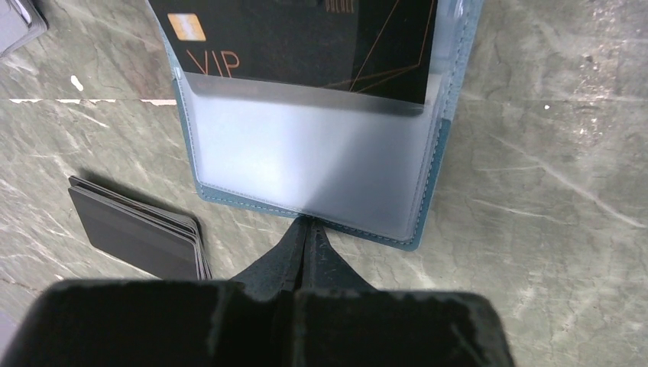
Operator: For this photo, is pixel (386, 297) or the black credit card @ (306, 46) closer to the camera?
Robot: Pixel (386, 297).
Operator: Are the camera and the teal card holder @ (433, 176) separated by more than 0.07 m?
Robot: Yes.
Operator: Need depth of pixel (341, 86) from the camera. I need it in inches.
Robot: 4.1 in.
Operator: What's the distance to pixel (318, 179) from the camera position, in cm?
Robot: 12.7 cm.
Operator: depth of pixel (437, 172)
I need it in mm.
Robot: 110 mm.
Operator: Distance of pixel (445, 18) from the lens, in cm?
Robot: 8.6 cm.
